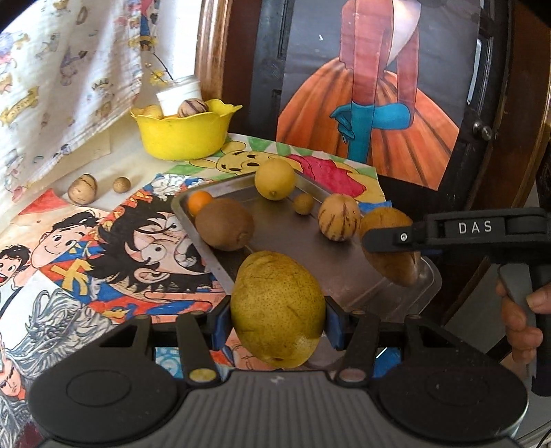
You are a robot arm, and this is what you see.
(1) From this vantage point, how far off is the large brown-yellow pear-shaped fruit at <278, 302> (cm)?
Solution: 11.3 cm
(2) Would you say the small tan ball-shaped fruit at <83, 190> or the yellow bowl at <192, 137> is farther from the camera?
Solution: the yellow bowl
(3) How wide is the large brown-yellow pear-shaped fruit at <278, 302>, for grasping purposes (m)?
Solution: 0.047 m
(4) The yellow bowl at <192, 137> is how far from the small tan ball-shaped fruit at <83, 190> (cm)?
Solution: 20.5 cm
